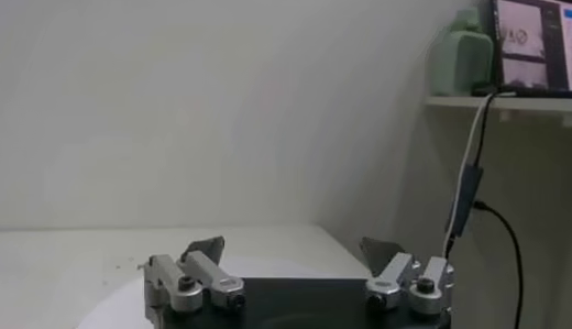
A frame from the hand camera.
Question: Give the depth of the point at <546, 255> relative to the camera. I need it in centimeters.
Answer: ~102.3 cm

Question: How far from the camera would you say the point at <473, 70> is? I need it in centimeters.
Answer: ~76.0 cm

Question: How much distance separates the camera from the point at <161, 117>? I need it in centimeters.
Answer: ~62.2 cm

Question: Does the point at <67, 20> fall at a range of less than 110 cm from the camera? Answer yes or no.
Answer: yes

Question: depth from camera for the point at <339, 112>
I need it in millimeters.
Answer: ~736 mm

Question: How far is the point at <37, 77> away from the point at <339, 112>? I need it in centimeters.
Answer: ~53.4 cm

